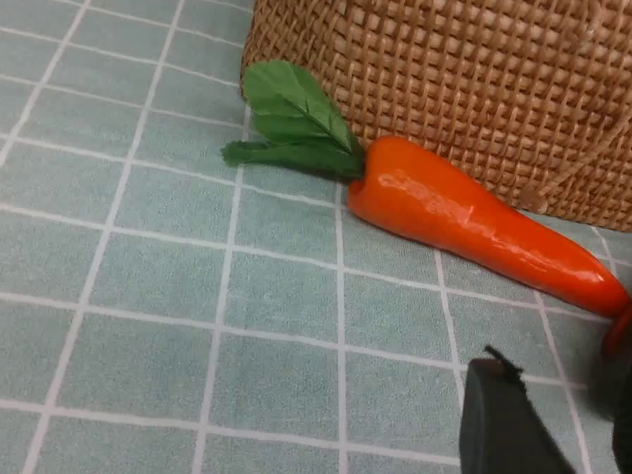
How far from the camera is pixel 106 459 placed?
19.2 cm

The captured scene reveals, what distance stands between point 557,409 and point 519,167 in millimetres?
110

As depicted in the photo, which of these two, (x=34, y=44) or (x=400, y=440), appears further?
(x=34, y=44)

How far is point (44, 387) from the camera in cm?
20.3

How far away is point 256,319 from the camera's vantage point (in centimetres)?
24.6

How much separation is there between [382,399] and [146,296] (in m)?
0.10

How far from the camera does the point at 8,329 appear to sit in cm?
21.3

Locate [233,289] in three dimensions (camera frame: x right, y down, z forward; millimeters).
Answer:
(-33, 21, 253)

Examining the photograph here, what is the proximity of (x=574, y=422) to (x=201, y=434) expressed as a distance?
0.15 m

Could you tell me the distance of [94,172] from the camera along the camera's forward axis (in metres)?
0.28

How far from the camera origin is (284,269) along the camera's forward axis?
10.59 inches

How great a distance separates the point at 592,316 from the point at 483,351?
7.3 centimetres

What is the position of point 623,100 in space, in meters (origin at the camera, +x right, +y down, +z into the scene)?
(0.128, -0.057, 0.266)

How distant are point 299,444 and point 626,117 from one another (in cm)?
19.0

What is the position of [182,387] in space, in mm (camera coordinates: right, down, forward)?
(-46, 51, 217)

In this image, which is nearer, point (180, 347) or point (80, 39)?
point (180, 347)

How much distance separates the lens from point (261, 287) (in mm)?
258

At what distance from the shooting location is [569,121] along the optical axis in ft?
0.92

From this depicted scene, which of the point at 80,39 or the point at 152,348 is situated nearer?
the point at 152,348

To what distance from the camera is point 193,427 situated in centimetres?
20.8

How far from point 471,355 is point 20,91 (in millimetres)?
236
